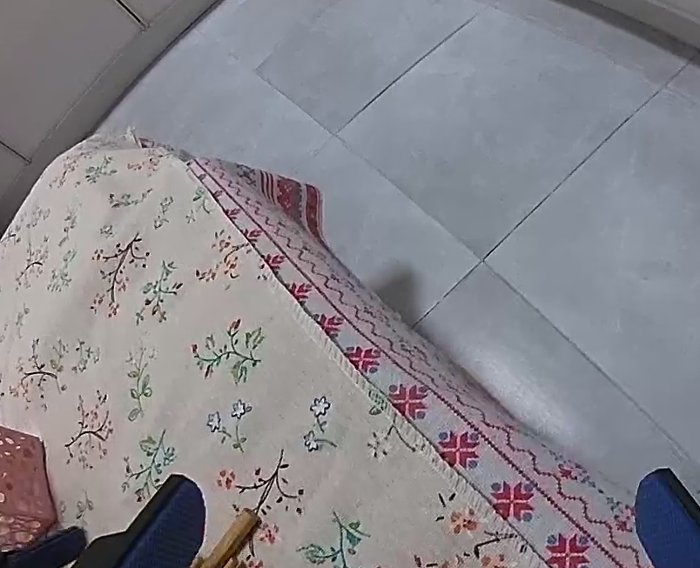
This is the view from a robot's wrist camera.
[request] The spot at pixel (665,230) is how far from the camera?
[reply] 0.440 m.
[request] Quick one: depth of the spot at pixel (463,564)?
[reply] 0.170 m.
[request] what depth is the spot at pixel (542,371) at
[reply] 0.450 m.
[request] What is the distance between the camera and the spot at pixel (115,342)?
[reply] 0.324 m.
